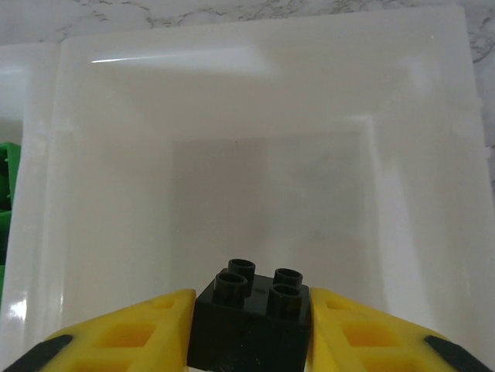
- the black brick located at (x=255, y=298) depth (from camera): 8 cm
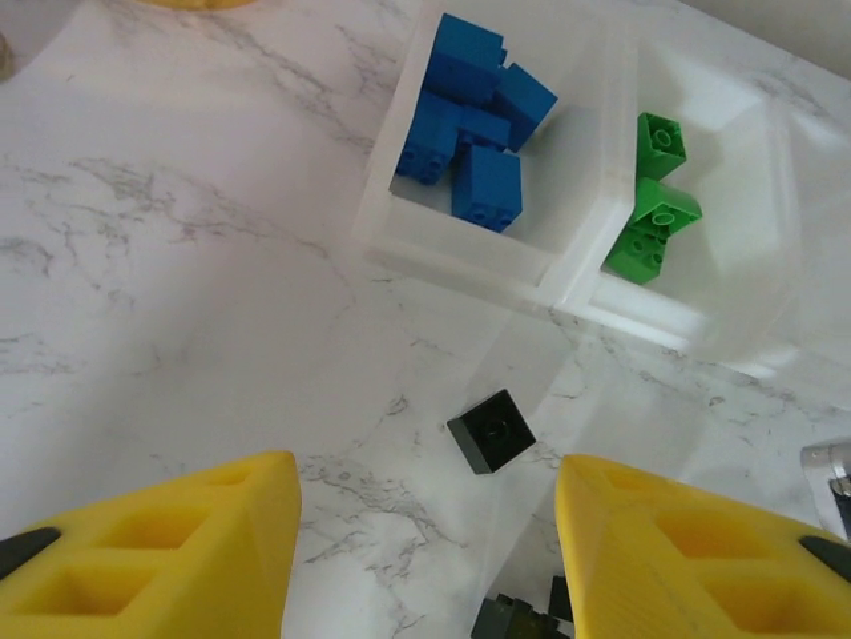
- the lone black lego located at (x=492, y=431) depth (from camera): 26 cm
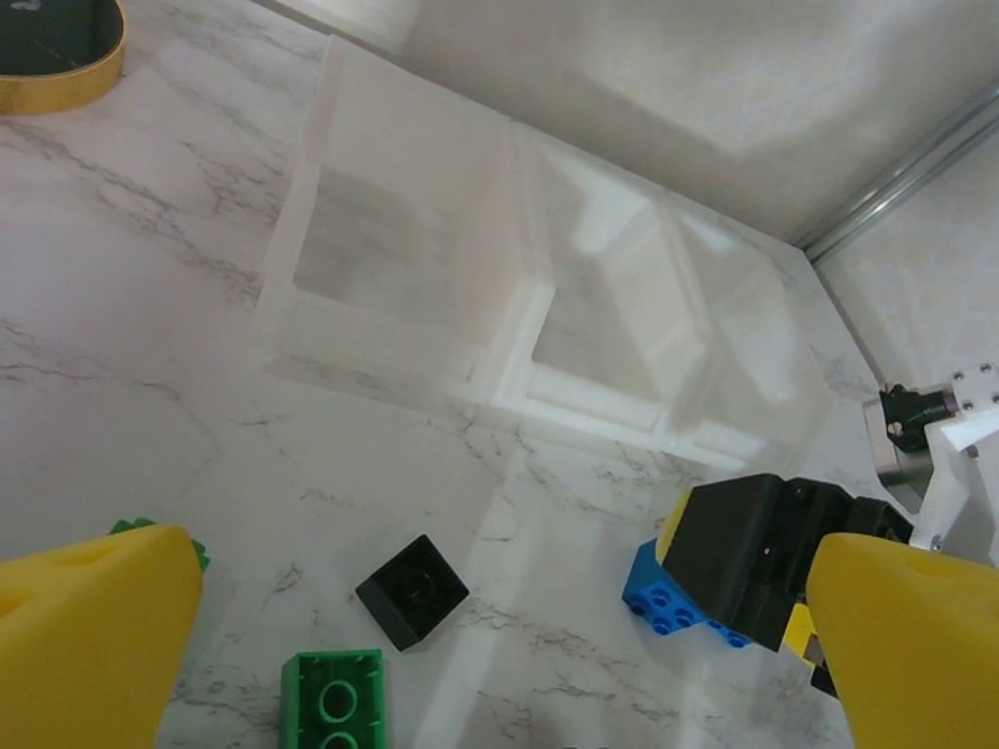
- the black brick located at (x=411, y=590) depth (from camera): 24 cm
